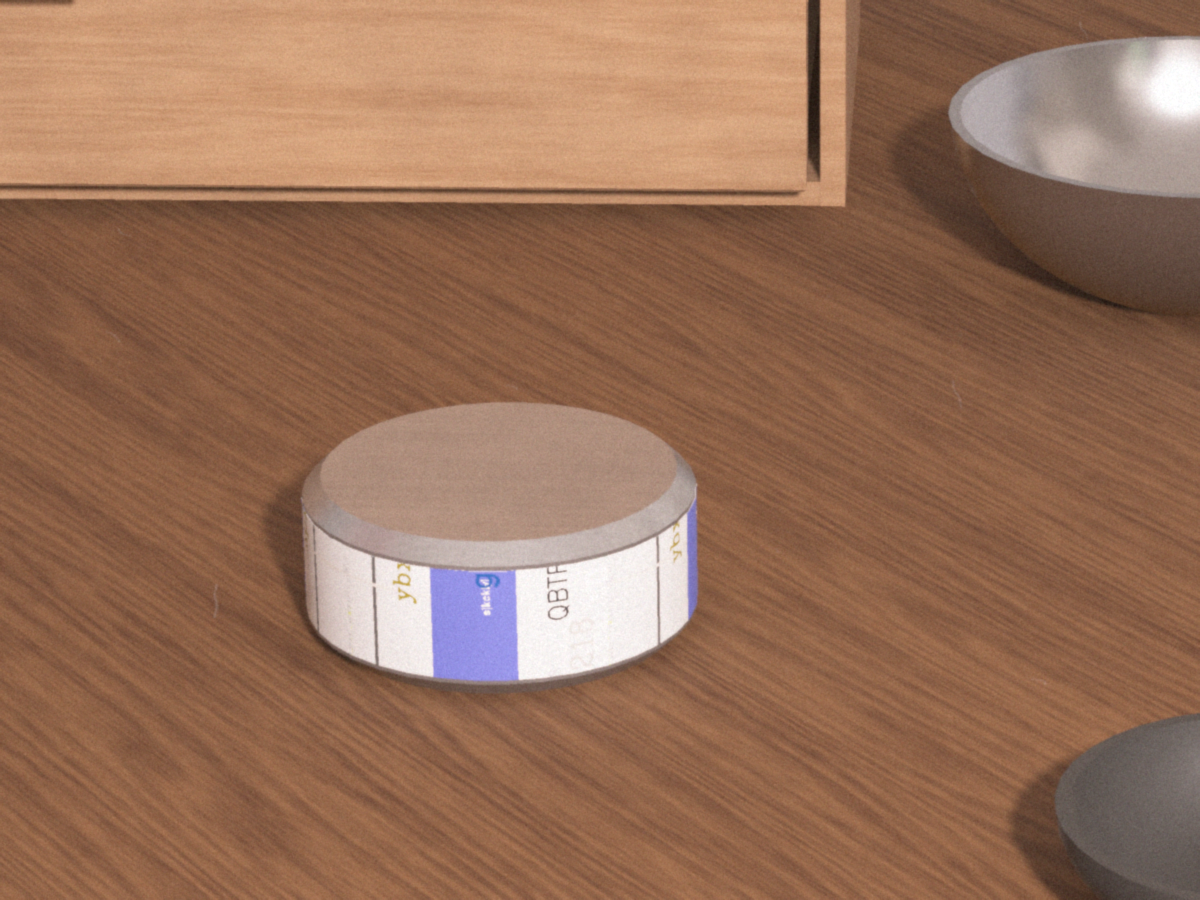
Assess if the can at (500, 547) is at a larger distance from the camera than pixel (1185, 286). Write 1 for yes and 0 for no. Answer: 0
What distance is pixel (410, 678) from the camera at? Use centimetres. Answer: 101.7
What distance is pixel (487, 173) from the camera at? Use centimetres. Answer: 128.5
